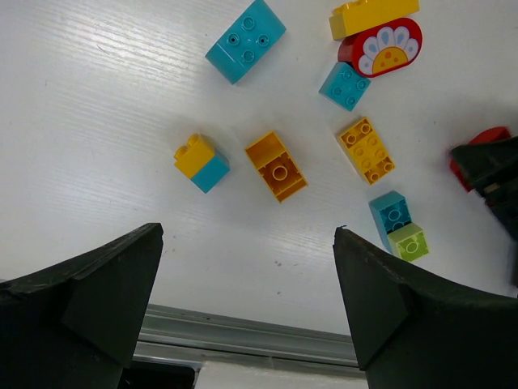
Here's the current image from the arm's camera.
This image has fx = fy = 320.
Input: which is farther from the gripper fingertips, the orange brick @ (x=276, y=166) or the yellow brick @ (x=374, y=16)?
Output: yellow brick
Input: Farther from the gripper's fingertips: the small cyan brick @ (x=345, y=86) or the yellow-and-cyan brick @ (x=201, y=162)?
Output: small cyan brick
Input: Does the distance from the fingertips to the cyan-and-green brick @ (x=399, y=225), in a straight line, come to more than 17 centimetres? Answer yes or no.
Output: yes
